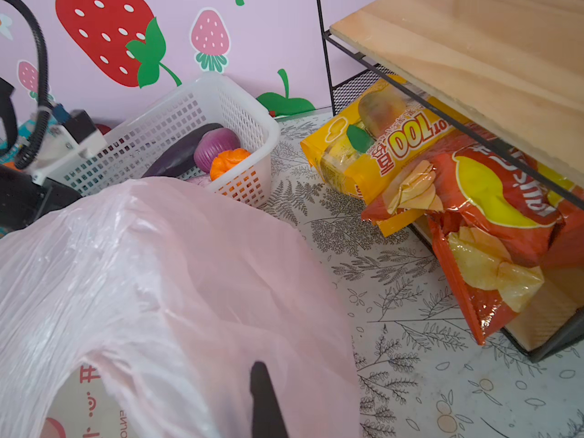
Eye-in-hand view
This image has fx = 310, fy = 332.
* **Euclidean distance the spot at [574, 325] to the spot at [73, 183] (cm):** 60
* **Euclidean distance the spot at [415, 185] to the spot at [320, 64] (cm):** 33
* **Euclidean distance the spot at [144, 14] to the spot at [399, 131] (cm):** 44
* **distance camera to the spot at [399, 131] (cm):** 31
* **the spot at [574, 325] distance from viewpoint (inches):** 8
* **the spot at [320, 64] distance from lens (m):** 0.50
